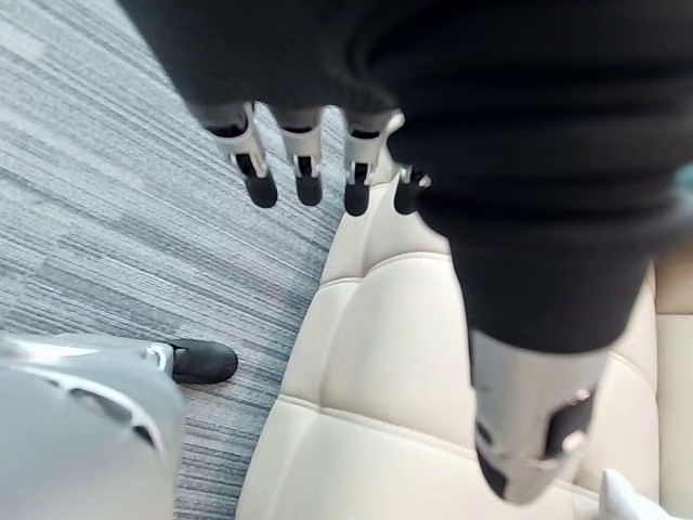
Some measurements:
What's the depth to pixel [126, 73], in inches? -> 22.1 in, roughly.
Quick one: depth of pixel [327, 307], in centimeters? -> 49.9 cm, roughly.
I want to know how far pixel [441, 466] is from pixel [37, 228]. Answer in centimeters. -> About 59.8 cm.
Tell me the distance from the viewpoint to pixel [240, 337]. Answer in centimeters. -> It's roughly 57.3 cm from the lens.
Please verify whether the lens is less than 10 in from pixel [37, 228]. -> No.
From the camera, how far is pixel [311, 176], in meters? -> 0.161 m.
